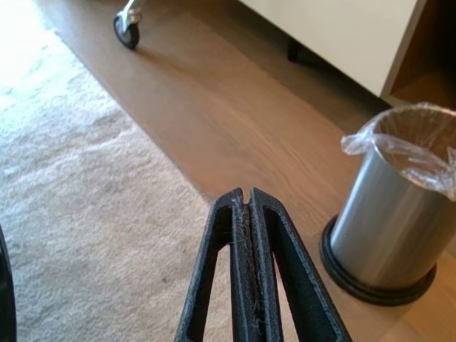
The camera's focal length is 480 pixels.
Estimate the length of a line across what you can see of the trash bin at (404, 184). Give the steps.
Real span ≈ 36.2 cm
Edge pixels: (337, 283), (455, 112)
Span in pixels = √((455 - 337)² + (283 - 112)²) = 208 px
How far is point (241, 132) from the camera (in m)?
1.21
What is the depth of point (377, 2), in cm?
101.9
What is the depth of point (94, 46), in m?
1.41
